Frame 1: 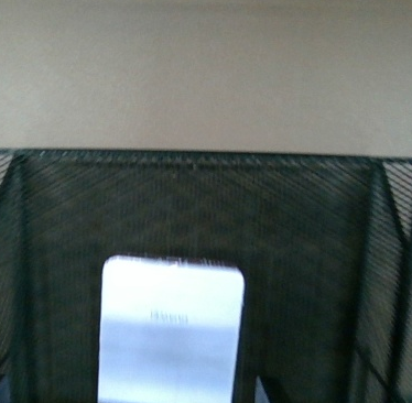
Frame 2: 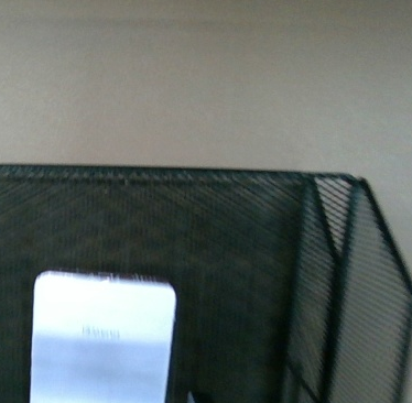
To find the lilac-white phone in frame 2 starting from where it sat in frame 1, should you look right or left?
left

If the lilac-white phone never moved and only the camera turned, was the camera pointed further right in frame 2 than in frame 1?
yes

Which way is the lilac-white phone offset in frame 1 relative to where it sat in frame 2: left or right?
right

